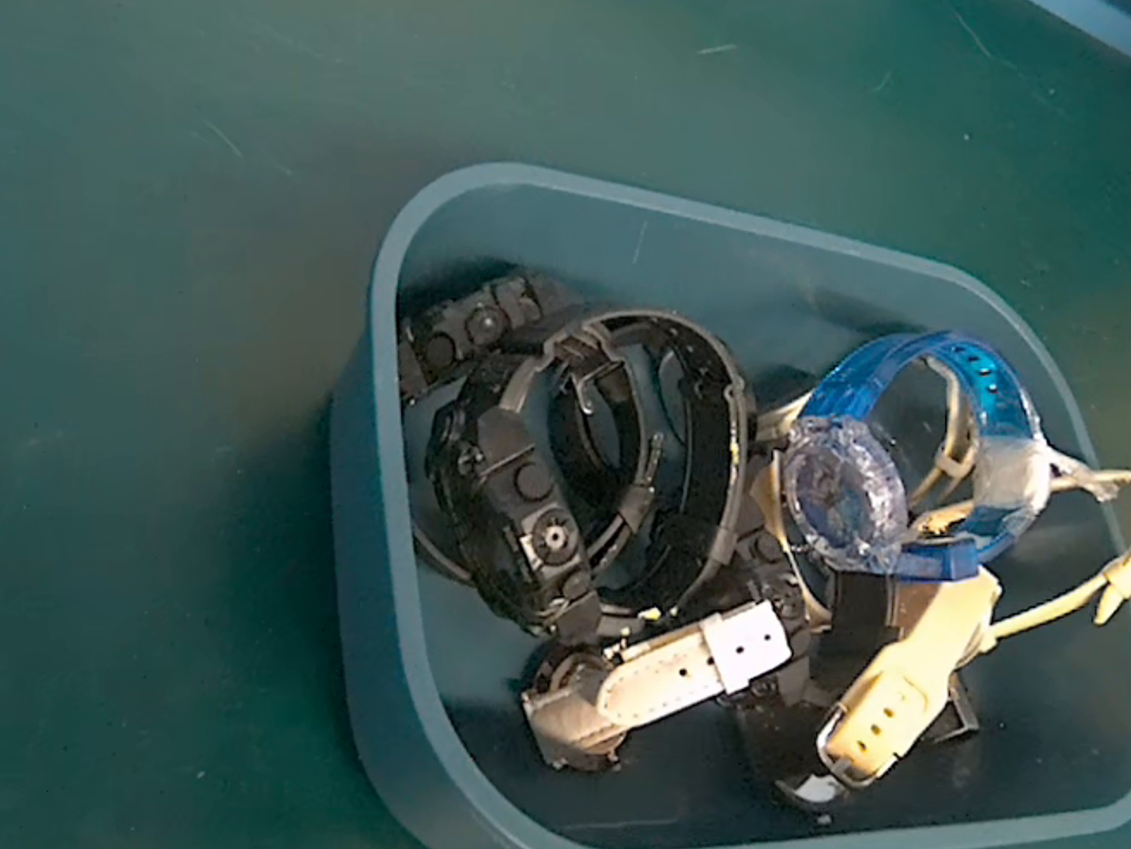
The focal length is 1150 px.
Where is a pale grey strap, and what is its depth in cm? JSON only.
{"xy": [663, 677], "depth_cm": 26.7}
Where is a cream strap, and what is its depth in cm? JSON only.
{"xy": [894, 710], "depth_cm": 30.4}
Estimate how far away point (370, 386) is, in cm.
24.1
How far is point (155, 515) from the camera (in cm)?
26.9
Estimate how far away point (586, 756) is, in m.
0.293
